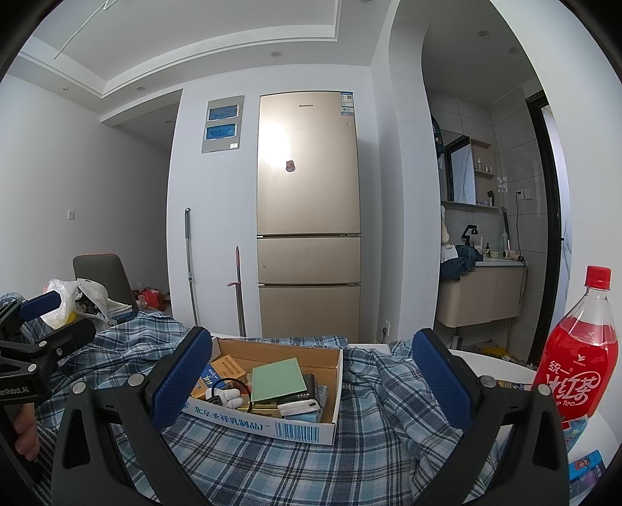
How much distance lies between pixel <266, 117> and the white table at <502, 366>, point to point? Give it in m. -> Estimated: 1.394 metres.
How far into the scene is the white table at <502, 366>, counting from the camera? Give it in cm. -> Roughly 31.0 centimetres from the viewpoint.
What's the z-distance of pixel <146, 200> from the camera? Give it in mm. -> Maybe 2733 millimetres.
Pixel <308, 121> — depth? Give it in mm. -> Approximately 1110 millimetres.
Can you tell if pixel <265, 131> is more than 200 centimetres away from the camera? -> no
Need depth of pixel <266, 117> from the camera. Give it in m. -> 1.113 metres from the camera.
